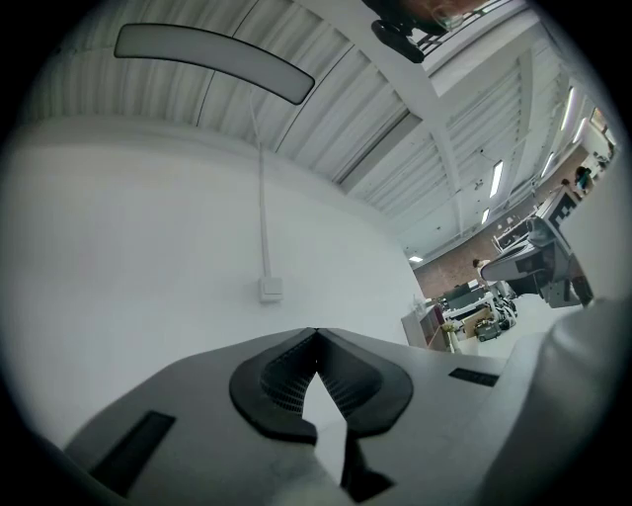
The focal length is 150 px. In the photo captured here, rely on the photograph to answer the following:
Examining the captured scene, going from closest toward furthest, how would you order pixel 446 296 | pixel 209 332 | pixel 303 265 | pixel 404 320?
pixel 209 332 → pixel 303 265 → pixel 404 320 → pixel 446 296

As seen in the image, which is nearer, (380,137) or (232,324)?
(232,324)

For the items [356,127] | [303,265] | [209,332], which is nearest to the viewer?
[209,332]

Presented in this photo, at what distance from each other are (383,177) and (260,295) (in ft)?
6.796

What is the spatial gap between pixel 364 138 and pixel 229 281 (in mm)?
1701

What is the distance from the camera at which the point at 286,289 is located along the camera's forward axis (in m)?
0.616

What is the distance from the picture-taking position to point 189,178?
560mm

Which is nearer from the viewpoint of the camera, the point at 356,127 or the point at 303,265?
the point at 303,265

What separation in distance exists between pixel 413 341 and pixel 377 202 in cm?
200.9

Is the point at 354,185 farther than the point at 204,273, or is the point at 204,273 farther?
the point at 354,185

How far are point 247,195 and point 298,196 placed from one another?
40.9 centimetres

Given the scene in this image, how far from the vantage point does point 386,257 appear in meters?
1.499

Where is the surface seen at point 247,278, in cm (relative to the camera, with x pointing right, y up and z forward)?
(-26.1, -9.9, 53.4)

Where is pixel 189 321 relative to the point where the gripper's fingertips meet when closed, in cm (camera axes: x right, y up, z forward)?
(-38.8, -15.5, 23.2)

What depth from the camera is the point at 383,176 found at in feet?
5.841

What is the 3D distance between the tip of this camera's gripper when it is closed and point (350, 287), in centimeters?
80.5

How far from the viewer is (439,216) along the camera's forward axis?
10.227 ft

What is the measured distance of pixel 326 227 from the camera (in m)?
1.057

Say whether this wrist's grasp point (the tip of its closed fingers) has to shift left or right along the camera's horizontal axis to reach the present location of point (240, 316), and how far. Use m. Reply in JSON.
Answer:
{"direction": "left", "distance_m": 0.262}

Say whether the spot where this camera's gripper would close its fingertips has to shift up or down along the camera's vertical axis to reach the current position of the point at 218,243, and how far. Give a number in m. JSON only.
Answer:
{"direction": "up", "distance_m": 0.088}

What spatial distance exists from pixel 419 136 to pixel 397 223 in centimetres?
193.9

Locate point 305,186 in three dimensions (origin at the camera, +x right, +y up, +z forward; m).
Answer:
(-0.086, 0.566, 1.208)

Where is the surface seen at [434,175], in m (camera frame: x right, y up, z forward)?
(1.926, 1.244, 1.861)

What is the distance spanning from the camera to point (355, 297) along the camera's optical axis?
0.850m

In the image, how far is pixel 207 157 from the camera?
69.6 cm

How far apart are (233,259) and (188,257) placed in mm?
167

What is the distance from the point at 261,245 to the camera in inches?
25.46
